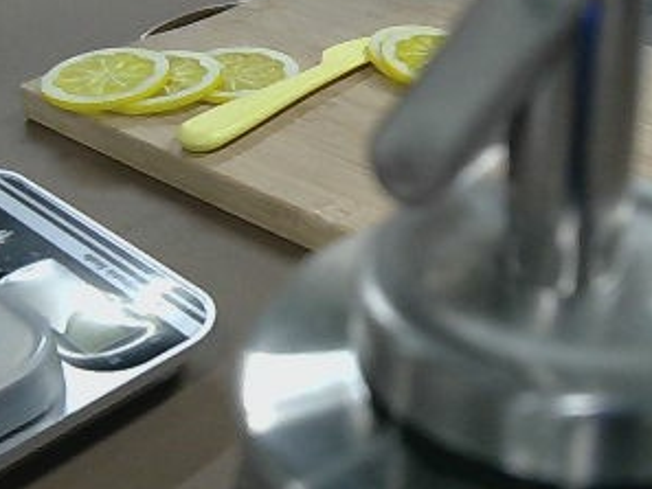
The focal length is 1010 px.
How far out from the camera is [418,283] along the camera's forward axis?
0.154 metres

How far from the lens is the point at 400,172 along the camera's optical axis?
138 mm

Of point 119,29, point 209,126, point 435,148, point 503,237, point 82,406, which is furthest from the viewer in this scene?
point 119,29

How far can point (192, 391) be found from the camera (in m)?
0.328

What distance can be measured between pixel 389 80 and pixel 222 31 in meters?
0.105

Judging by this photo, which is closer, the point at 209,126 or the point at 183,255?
the point at 183,255

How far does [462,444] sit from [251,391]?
0.037 meters

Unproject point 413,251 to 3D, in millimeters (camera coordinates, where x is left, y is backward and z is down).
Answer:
(-14, -161, 1)

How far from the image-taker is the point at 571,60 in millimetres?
128

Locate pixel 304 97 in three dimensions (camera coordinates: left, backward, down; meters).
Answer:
(0.010, -0.467, -0.067)

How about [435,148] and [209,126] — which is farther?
[209,126]

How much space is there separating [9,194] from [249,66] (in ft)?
0.465

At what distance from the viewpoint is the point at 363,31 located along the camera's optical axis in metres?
0.534

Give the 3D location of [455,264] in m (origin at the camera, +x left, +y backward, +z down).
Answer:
(-0.020, -0.157, 0.003)

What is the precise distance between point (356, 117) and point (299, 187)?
6.5 centimetres

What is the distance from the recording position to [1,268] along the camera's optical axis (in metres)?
0.349

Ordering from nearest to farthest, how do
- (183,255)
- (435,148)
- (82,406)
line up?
(435,148) → (82,406) → (183,255)

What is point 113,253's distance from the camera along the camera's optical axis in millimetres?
356

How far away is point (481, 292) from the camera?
5.94 inches

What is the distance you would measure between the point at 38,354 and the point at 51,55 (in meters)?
0.304

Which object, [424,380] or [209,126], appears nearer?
[424,380]

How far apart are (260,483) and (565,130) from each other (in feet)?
0.225

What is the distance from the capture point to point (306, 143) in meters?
0.431
